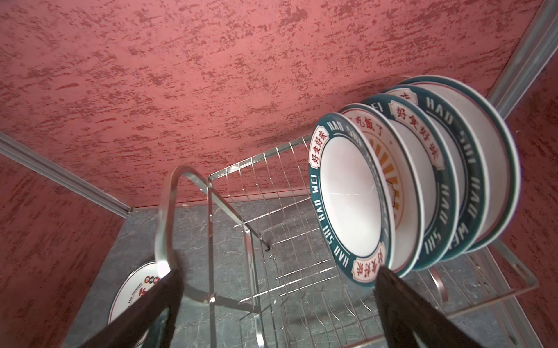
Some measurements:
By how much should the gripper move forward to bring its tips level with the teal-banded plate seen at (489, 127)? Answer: 0.085 m
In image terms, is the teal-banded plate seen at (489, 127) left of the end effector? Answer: no
